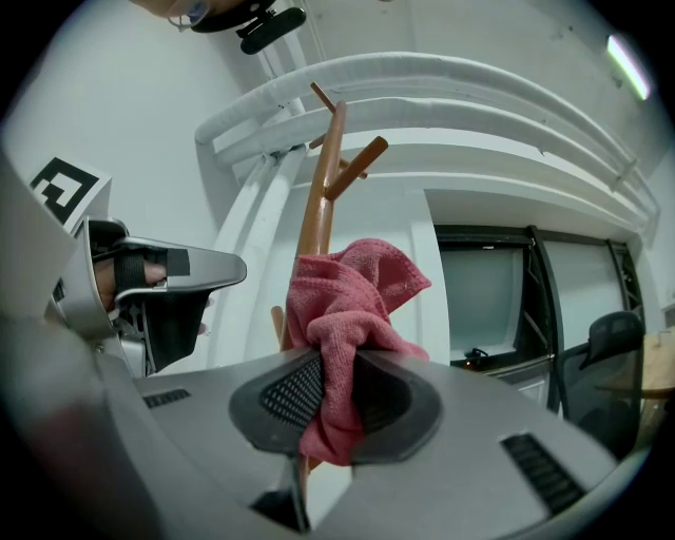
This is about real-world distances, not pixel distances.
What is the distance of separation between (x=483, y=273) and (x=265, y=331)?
119.6cm

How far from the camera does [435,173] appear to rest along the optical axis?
2.249ft

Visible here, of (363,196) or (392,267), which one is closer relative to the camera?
(392,267)

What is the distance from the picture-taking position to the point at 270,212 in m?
0.50

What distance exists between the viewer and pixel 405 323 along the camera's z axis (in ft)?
1.55

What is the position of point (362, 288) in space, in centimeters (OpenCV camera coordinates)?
(1.6, 1.3, 10.5)

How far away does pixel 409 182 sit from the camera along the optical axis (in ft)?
2.16

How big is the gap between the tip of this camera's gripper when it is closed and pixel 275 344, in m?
0.54

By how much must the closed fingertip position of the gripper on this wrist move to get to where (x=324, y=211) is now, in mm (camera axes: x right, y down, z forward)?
(-8, -112, 49)

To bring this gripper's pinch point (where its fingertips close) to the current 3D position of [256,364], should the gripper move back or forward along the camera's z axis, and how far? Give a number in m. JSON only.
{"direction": "back", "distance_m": 0.040}

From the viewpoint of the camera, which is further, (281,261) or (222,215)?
(222,215)

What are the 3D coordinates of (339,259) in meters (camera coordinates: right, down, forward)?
(0.000, -0.007, 0.115)

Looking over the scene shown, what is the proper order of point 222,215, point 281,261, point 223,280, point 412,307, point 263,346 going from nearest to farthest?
point 223,280, point 412,307, point 263,346, point 281,261, point 222,215

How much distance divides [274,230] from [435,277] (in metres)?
0.57

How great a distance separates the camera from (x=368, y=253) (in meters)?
0.11

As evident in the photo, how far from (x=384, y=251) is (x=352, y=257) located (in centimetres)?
2.3

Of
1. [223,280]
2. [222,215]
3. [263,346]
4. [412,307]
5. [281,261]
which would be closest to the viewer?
[223,280]

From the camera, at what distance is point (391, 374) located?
64mm

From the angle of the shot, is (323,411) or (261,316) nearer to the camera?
(323,411)

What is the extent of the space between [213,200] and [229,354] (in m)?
0.81

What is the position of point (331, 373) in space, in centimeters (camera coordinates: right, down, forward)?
(-0.5, 6.4, 8.6)

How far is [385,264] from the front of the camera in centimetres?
11.0

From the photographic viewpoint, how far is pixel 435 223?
82.7 centimetres

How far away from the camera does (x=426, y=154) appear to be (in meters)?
0.64

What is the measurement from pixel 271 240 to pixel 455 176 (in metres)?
0.91

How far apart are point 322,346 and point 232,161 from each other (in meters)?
1.05

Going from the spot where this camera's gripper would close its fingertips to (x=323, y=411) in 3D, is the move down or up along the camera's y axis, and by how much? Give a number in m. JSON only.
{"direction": "down", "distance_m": 0.038}
